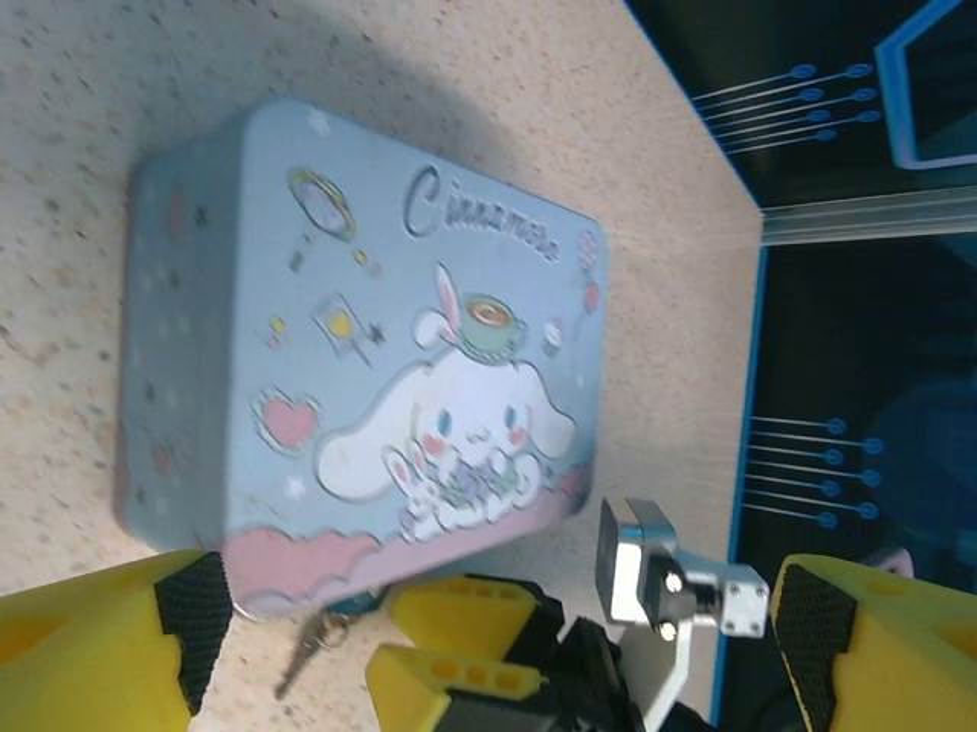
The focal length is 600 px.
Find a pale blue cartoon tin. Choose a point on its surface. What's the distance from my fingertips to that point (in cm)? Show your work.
Where the fingertips would meet: at (496, 583), depth ≈ 9.3 cm
Pale blue cartoon tin: at (364, 321), depth ≈ 16.3 cm
Forward = object depth − fingertip depth = 16.3 − 9.3 = 7.0 cm
Right of the fingertips ≈ -3.5 cm
Down from the fingertips ≈ -4.6 cm
Distance = √(forward² + right² + down²) = √(7.0² + (-3.5)² + (-4.6)²) = 9.1 cm
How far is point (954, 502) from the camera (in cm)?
62.4
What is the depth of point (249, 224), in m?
0.136
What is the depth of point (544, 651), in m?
0.265
